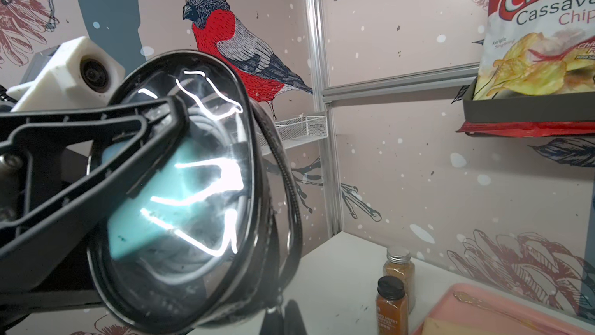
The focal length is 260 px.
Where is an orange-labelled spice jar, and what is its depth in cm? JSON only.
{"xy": [392, 306], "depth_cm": 43.3}
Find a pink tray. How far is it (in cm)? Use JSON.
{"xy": [451, 311], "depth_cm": 50.0}
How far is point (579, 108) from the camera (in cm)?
31.9
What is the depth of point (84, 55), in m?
0.155
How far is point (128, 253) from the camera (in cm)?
9.4
